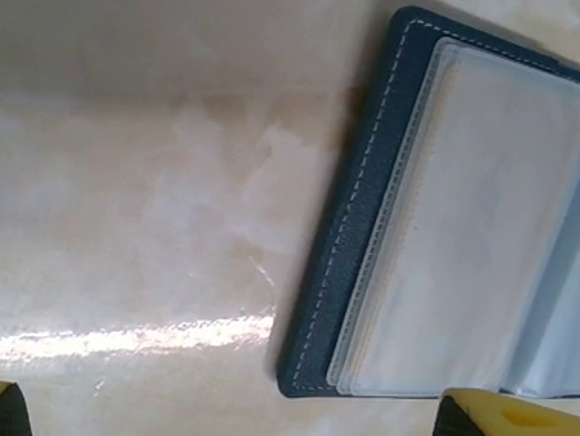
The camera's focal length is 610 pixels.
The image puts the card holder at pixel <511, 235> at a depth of 17.8 cm.
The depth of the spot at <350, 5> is 14.2 cm.
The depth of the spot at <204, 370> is 15.5 cm.
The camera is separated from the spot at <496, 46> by 15.8 cm.
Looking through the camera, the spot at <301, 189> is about 15.2 cm away.
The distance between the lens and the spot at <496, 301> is 18.3 cm.
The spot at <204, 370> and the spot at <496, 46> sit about 11.1 cm from each other.
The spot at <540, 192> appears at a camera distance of 17.8 cm.
